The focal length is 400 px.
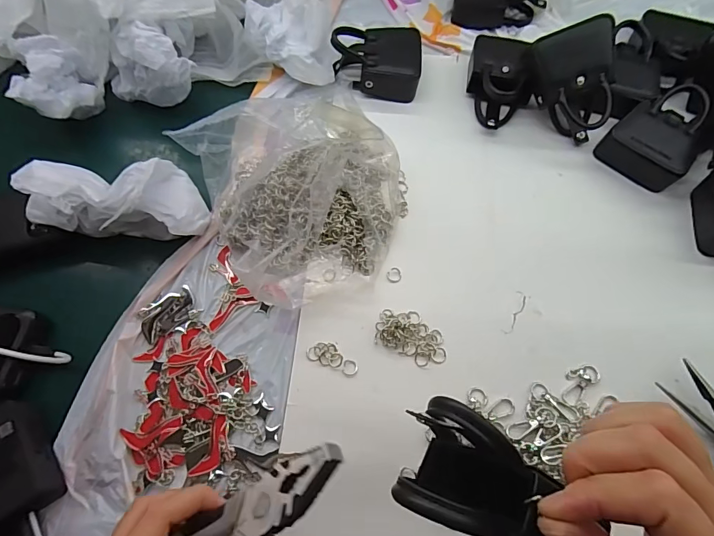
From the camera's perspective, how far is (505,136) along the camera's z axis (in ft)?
1.41

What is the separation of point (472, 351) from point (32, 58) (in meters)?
0.50

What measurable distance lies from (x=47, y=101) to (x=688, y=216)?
632 millimetres

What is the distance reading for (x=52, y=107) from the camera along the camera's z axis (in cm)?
39.4

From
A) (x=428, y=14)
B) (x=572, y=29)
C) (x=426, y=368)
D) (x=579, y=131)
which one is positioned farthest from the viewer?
(x=428, y=14)

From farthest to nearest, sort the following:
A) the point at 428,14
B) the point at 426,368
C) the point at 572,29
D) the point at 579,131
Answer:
the point at 428,14 → the point at 579,131 → the point at 572,29 → the point at 426,368

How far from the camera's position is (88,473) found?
0.30 m

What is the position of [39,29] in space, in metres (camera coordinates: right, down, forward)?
(-0.326, -0.245, 0.411)

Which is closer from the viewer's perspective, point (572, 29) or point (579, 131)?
point (572, 29)

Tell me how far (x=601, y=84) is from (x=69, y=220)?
50.5 cm

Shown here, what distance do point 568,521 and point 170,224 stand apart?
1.108 feet

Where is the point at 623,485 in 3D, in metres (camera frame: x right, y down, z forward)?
(0.098, 0.080, 0.148)

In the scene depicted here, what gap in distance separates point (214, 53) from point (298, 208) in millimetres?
262

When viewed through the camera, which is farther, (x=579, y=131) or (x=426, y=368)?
(x=579, y=131)

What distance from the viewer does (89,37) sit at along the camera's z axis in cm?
42.0

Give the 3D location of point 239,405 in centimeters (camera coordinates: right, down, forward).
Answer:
(-9.4, 11.0, 32.2)

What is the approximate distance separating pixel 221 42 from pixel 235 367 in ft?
1.22

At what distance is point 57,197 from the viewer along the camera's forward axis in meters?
0.33

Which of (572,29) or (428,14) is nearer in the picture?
(572,29)

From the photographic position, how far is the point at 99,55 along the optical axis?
0.42 meters

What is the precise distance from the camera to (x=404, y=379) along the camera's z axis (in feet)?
1.09

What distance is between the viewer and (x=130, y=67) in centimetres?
39.9

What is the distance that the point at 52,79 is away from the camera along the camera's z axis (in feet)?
1.33
